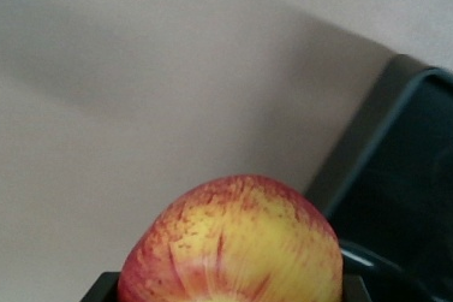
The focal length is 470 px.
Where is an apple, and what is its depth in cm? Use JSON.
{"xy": [230, 283], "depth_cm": 12.4}
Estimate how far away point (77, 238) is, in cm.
44.4
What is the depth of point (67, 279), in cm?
46.0
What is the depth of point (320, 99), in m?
0.396
